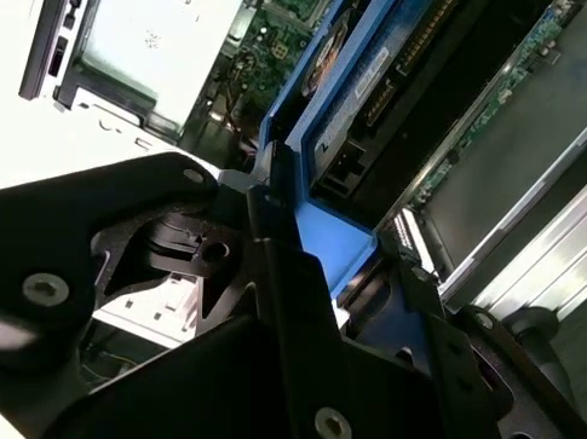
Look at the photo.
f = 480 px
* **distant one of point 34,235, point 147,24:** Point 147,24
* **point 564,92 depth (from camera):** 0.38 meters
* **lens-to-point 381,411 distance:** 0.08 meters
